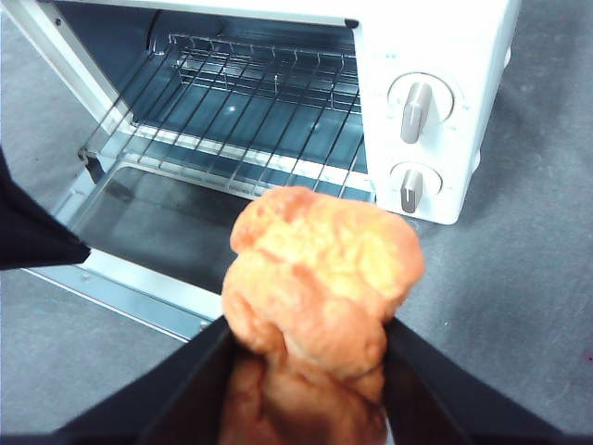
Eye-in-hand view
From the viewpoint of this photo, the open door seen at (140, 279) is 35.4 centimetres away.
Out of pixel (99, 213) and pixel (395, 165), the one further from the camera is pixel (99, 213).
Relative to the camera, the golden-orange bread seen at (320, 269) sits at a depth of 10.2 centimetres.
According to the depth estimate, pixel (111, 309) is 37.6 centimetres from the camera.
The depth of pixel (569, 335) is 29.7 centimetres.
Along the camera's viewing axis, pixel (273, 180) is 39.5 centimetres out.
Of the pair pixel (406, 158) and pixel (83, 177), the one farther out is pixel (83, 177).
